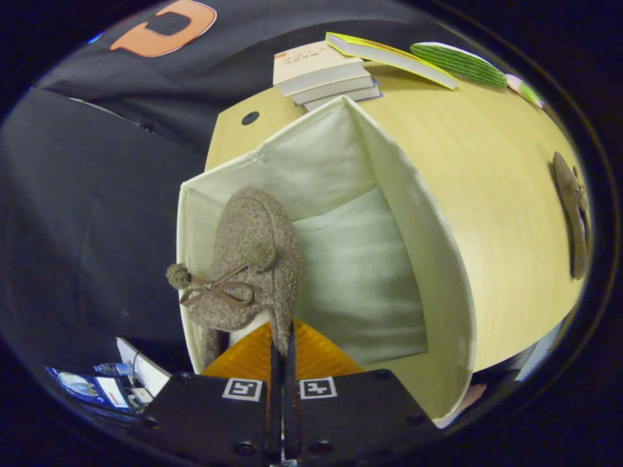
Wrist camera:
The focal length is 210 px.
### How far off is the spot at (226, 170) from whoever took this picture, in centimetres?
19.1 cm.

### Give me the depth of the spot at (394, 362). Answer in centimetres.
20.4 cm.

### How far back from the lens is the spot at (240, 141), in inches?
18.2 in.

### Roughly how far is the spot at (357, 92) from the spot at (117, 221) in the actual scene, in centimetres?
81.7 cm.

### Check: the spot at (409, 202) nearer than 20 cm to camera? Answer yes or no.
Yes.

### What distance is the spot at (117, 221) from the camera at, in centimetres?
49.6 cm.

